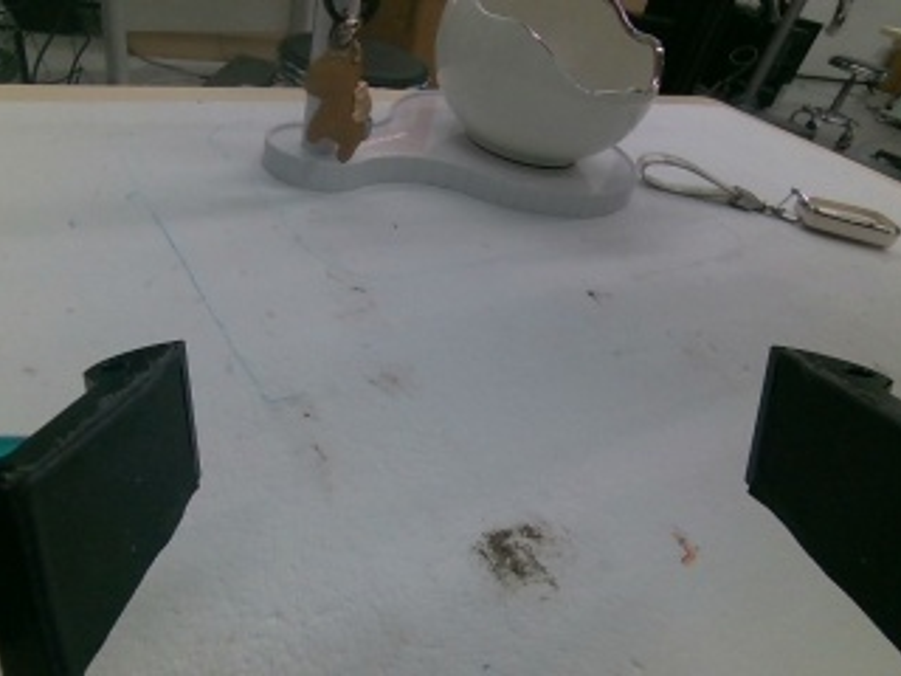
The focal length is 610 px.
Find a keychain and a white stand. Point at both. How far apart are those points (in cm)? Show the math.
Keychain: pixel (333, 83), depth ~ 28.1 cm
White stand: pixel (418, 147), depth ~ 35.2 cm
Offset across the image ~ 4.0 cm
Depth offset = 35.2 - 28.1 = 7.1 cm
Straight-line distance = sqrt(offset across the image**2 + depth offset**2) = sqrt(4.0**2 + 7.1**2) = 8.1 cm
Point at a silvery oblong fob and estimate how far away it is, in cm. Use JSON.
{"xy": [840, 218], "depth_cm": 41.8}
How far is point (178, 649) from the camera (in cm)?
13.3
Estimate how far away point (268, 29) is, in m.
1.901
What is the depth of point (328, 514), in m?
0.167
